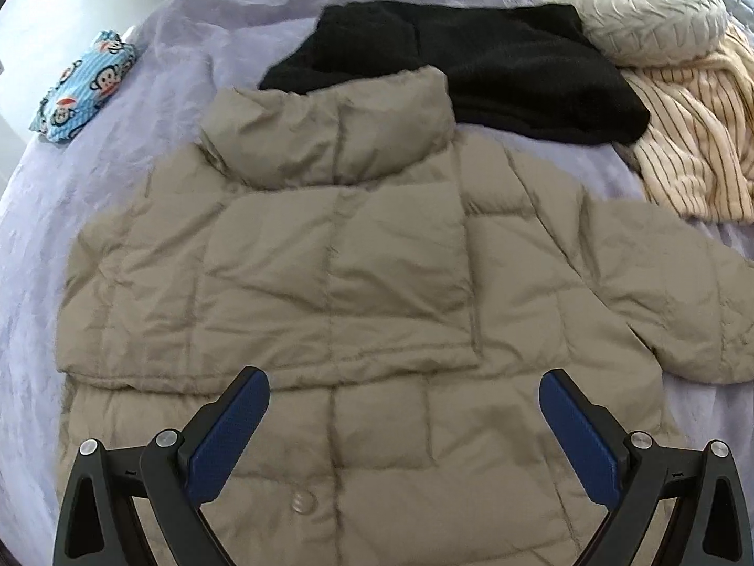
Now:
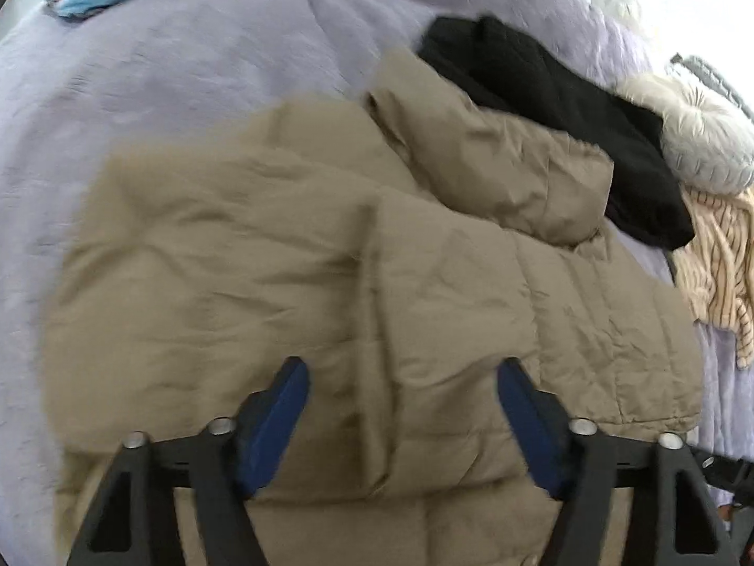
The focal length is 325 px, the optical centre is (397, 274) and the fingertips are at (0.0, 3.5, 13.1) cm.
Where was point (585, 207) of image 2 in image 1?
[394, 130]
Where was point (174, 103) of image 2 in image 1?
[121, 185]
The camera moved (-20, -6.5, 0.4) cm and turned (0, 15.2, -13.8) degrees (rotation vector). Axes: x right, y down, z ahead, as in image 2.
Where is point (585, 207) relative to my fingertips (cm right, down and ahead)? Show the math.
Same point in image 1: (394, 130)
Lens distortion: too large to triangulate
Depth by eye ≈ 23.9 cm
Right of the camera ≈ 16.0 cm
Down from the camera ≈ -5.7 cm
Offset = (right, down, depth) - fingertips = (16.0, -5.7, 23.9) - (0.0, 3.5, 13.1) = (16.0, -9.2, 10.8) cm
Is that point where the fingertips would close? no
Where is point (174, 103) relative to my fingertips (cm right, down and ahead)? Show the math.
Same point in image 1: (121, 185)
Lens distortion: too large to triangulate
Depth by eye ≈ 18.8 cm
Right of the camera ≈ -17.9 cm
Down from the camera ≈ -13.8 cm
Offset = (right, down, depth) - fingertips = (-17.9, -13.8, 18.8) - (0.0, 3.5, 13.1) = (-17.9, -17.3, 5.7) cm
Is that point where the fingertips would close? no
